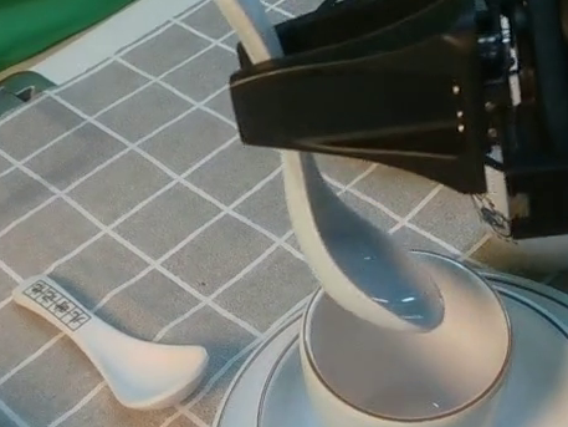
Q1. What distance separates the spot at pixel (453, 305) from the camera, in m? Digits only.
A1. 0.397

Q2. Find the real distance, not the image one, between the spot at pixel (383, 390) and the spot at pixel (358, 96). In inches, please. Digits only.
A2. 4.7

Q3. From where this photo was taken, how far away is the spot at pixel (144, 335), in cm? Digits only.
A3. 52.4

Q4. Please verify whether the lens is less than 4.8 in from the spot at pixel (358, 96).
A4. no

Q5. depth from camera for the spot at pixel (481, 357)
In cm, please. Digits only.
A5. 38.4

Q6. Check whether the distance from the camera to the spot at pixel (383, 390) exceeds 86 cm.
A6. no

